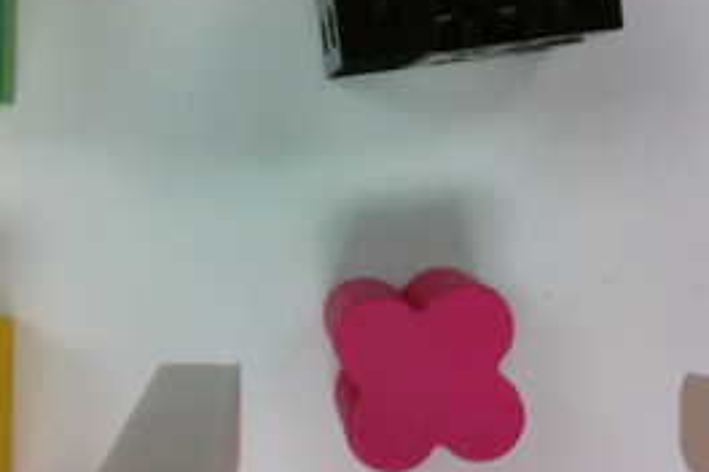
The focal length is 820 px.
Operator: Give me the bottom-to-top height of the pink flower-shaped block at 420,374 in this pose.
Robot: 2.5 cm.
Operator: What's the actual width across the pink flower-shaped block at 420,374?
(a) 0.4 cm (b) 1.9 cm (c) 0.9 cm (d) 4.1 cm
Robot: d
